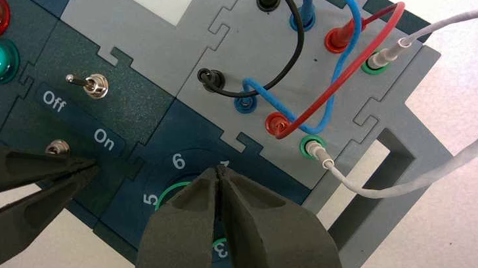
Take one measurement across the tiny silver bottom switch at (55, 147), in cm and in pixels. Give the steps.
Actual size ≈ 1.6 cm
Edges: (46, 147), (69, 147)
Apparent size = 69 - 46 = 23 px
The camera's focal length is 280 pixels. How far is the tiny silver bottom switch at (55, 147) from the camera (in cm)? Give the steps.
Distance from the camera = focal length · actual size / apparent size = 280 · 1.6 / 23 = 19.5 cm
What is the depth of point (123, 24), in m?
0.182
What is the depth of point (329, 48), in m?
0.155
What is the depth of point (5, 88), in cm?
20.1
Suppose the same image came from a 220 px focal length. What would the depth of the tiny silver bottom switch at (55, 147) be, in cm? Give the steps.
Distance from the camera = focal length · actual size / apparent size = 220 · 1.6 / 23 = 15.3 cm
